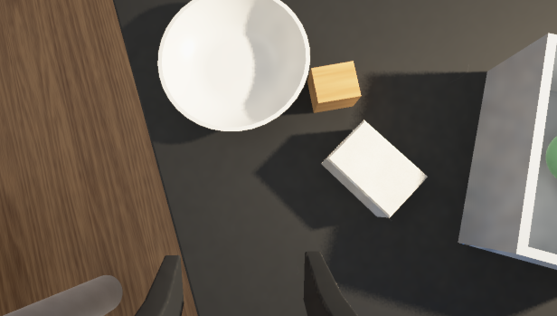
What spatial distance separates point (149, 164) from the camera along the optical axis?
99.8 cm

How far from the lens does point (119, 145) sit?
3.292 feet

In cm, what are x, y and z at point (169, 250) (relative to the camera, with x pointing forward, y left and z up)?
(97.1, 28.8, -24.1)

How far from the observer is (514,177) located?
0.776 ft

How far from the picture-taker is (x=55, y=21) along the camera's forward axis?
1047 mm

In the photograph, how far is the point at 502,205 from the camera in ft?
0.795

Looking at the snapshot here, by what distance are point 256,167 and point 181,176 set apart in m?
0.059

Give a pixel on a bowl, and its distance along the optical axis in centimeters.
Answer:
(233, 59), 29.5 centimeters

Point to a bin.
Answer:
(516,157)

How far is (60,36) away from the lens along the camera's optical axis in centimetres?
104.1

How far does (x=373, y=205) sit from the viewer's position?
0.263 meters

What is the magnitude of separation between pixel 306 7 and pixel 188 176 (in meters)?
0.168

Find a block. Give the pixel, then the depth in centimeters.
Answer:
[373,170], 25.7 centimeters

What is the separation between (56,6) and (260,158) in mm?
1111

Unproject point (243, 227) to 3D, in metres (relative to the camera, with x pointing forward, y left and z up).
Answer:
(0.282, 0.027, -0.052)

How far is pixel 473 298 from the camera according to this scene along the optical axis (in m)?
0.280

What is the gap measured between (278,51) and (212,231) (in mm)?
149
